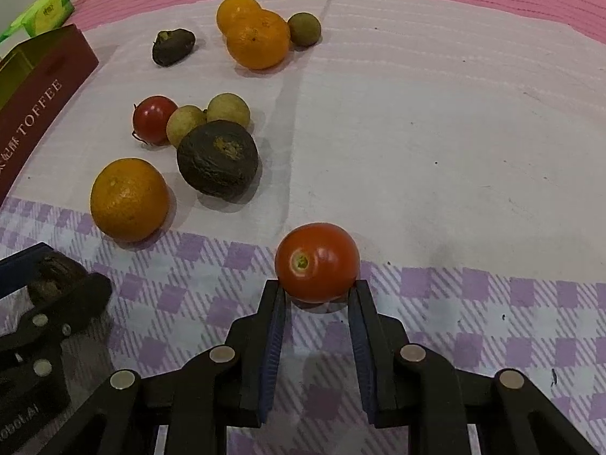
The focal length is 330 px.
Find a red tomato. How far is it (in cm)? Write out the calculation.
Position in the image: (318, 257)
Edges: (275, 263), (359, 263)
Span in the image = 359 − 275 = 84 px
Actual span ≈ 2.9 cm
Distance = focal length × actual span ÷ span in the image = 330 × 2.9 ÷ 84 = 11.4 cm
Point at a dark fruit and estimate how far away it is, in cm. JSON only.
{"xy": [172, 47], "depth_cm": 21.5}
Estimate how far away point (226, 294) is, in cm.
13.3
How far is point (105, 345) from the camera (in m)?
0.125
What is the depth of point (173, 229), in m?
0.152
